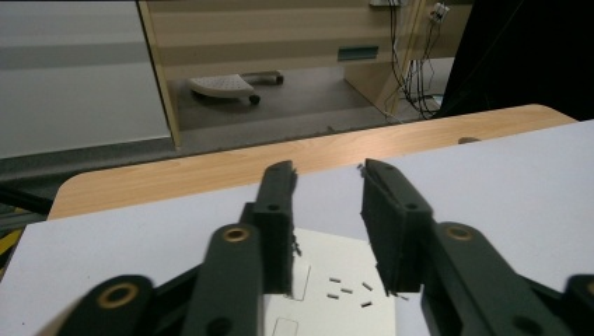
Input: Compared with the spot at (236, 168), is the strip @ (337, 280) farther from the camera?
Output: No.
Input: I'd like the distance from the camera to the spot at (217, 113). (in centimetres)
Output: 168.7 centimetres.
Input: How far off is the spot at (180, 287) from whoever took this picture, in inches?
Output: 2.6 inches.
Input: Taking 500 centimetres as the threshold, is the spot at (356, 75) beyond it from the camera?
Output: No.
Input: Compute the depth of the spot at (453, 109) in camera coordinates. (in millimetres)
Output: 1433 millimetres.
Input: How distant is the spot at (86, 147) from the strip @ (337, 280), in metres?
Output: 1.450 metres.
